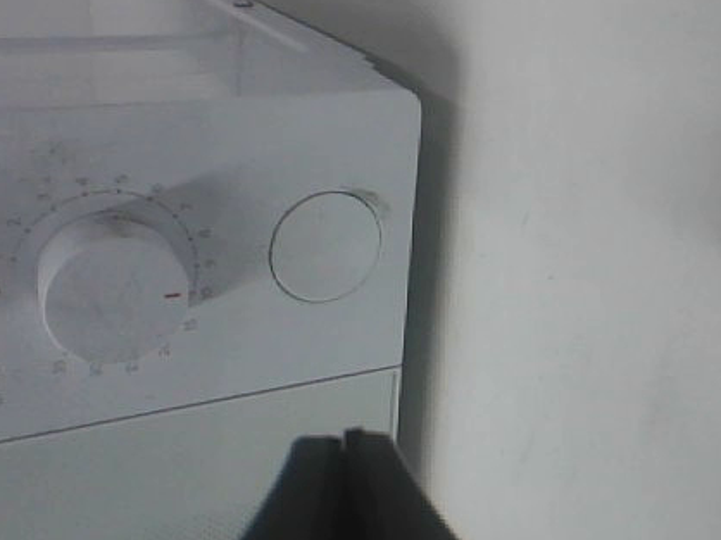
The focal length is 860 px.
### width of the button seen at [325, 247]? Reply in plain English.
Approximately 0.035 meters.

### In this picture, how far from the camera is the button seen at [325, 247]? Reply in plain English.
Around 0.254 meters.

